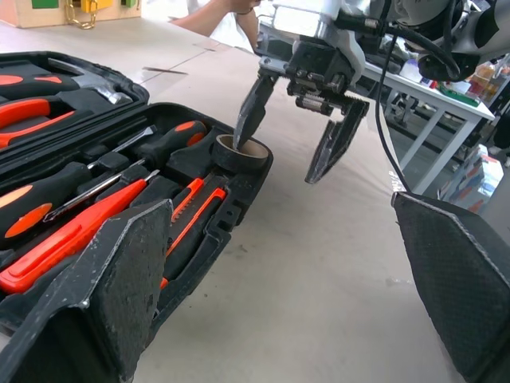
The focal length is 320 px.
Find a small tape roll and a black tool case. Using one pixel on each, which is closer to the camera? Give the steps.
Small tape roll: pixel (250, 159), depth ≈ 27.6 cm
Black tool case: pixel (101, 282), depth ≈ 5.7 cm
Comparison: 5.7 < 27.6
Closer to the camera: black tool case
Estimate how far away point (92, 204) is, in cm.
21.0
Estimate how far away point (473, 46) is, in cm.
30.6
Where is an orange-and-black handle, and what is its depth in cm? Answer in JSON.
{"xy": [17, 87], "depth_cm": 26.3}
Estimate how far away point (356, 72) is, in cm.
26.9
